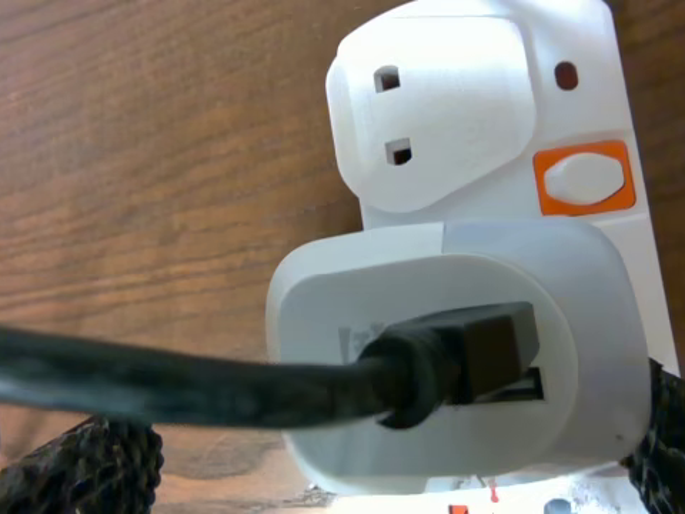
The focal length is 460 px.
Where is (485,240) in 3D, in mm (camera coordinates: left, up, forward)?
(-24, 3, 76)

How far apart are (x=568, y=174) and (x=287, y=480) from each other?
0.127m

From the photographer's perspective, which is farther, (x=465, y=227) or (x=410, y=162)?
(x=410, y=162)

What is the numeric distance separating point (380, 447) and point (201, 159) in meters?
0.123

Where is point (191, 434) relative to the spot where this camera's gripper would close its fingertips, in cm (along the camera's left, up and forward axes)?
(5.9, -2.9, 7.3)

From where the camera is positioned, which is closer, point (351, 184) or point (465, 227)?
point (465, 227)

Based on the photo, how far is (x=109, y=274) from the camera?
182mm

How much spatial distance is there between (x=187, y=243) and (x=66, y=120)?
7.8cm

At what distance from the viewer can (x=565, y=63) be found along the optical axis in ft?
0.324

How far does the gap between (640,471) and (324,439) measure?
0.180 feet

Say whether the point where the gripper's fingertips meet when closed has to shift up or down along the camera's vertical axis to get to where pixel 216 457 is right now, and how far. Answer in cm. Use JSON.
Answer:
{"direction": "down", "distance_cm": 3.6}

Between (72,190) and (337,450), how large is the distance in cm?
16.2

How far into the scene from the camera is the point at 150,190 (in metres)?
0.175

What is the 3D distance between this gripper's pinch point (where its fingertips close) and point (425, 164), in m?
0.059

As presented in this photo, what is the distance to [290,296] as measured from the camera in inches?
3.47

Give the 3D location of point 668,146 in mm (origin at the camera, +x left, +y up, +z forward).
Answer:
(-83, 28, 113)

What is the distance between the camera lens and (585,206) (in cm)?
9.8

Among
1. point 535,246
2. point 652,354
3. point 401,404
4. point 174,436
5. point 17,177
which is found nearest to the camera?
point 401,404

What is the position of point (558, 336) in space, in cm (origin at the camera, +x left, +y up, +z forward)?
(-3.3, -1.2, 6.8)

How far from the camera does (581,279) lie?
0.070 metres

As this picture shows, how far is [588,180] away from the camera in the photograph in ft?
0.322

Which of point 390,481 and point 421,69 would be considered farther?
point 421,69

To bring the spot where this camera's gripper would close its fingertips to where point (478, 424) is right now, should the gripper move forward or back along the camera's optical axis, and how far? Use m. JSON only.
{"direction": "back", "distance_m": 0.021}

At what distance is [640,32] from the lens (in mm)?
115

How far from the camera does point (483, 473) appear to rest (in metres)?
0.074

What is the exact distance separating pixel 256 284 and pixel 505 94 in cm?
9.8

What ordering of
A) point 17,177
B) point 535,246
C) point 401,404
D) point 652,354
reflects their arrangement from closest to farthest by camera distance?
point 401,404 → point 535,246 → point 652,354 → point 17,177
